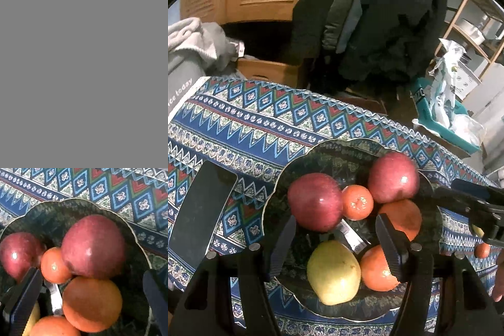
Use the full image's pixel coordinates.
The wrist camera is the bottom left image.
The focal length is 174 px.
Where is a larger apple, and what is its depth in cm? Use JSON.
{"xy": [94, 246], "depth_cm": 16.2}
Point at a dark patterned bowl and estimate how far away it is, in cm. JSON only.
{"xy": [132, 239], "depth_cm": 17.6}
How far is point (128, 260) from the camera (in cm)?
17.8
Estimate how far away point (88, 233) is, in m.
0.17
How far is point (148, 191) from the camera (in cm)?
23.1
